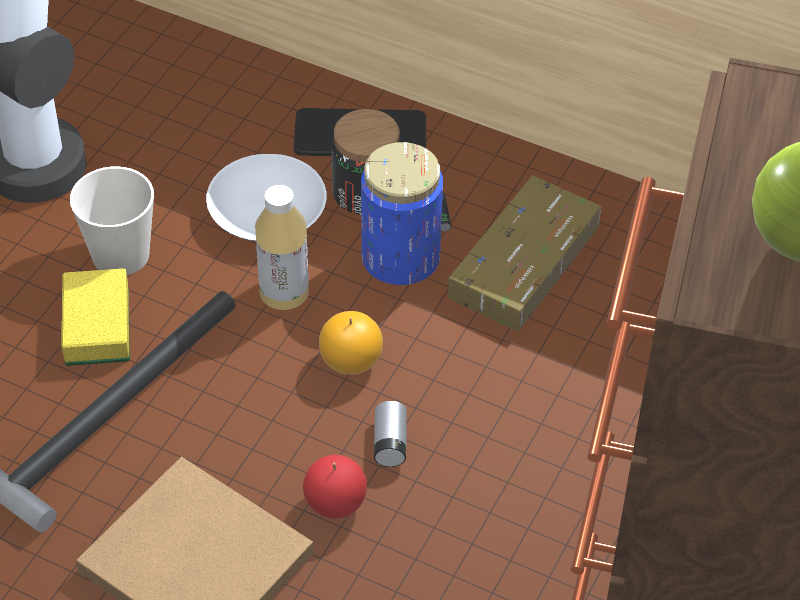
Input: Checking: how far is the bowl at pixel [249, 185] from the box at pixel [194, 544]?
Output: 1.7 ft
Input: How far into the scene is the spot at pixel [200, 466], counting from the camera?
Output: 6.4 ft
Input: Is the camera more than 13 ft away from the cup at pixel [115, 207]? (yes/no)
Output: No
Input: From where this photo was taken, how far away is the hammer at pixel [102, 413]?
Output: 6.5 ft
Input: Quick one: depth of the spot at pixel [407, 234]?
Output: 6.7 ft
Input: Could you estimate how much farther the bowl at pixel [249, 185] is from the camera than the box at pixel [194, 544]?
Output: 1.1 ft
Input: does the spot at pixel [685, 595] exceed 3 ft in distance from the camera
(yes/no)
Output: Yes
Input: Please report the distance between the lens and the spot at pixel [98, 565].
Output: 6.1 ft
